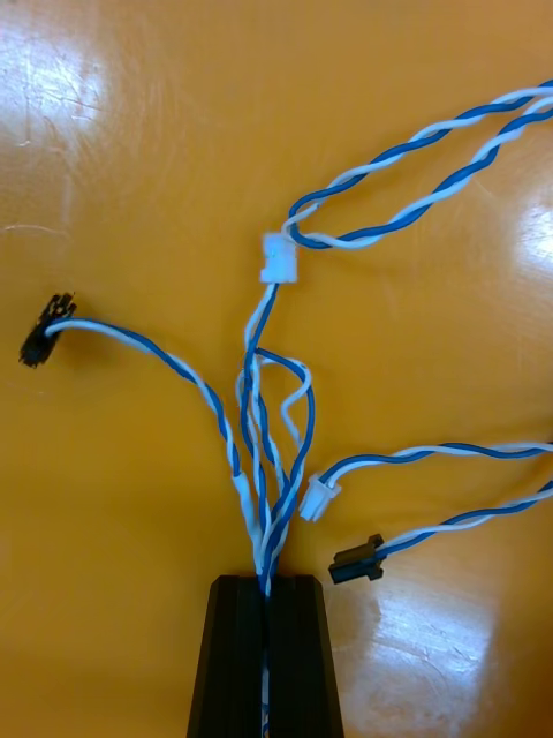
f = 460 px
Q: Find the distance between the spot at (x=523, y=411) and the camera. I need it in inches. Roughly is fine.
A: Around 3 inches
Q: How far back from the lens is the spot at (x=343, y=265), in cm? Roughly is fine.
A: Around 8 centimeters
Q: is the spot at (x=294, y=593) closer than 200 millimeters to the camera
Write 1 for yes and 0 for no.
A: 1
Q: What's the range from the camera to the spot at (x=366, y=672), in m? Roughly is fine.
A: Around 0.11 meters
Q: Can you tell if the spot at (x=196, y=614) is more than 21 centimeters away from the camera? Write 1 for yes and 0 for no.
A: 0
